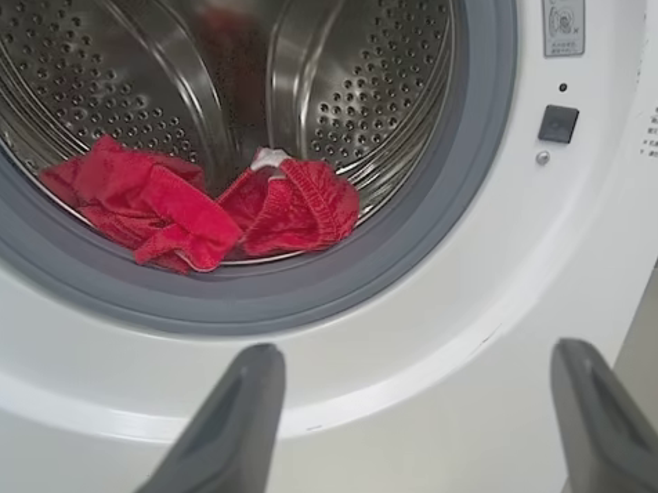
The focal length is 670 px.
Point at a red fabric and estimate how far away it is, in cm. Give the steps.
Position in the image: (134, 188)
Edge pixels: (88, 152), (223, 258)
Span in the image = sqrt((223 - 88)^2 + (258 - 152)^2) = 172 px
Real span: about 11.5 cm
Distance = focal length * real span / span in the image = 670 * 11.5 / 172 = 44.8 cm
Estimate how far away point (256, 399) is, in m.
0.088
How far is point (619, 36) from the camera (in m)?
0.384
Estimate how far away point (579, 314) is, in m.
0.468
